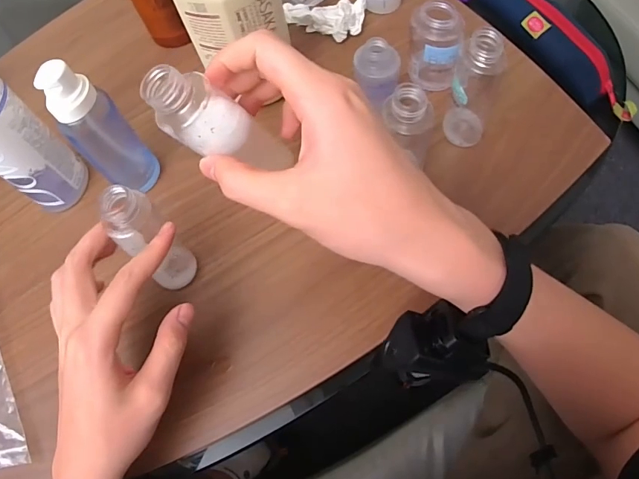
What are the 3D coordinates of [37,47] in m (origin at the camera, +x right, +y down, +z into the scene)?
(-0.359, -0.249, 0.472)

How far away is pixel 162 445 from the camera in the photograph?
32.1 cm

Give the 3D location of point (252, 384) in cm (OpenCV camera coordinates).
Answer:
(-4.6, 11.0, 33.1)

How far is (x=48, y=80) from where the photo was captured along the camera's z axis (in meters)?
0.255

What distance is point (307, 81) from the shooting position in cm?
21.3

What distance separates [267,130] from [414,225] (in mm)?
126

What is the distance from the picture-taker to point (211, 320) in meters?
0.352

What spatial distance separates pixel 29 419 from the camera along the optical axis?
32.3cm

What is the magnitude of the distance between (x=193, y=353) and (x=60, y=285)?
11.8 centimetres

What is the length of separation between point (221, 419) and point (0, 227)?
31.6 cm

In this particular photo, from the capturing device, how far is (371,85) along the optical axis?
0.333m

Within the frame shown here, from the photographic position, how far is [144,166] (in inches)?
14.65

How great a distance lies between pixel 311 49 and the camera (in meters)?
0.433

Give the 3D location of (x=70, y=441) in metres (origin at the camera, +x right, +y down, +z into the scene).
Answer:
(-0.150, 0.136, 0.240)

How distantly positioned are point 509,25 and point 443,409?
0.478 metres

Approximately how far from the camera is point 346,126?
213 mm
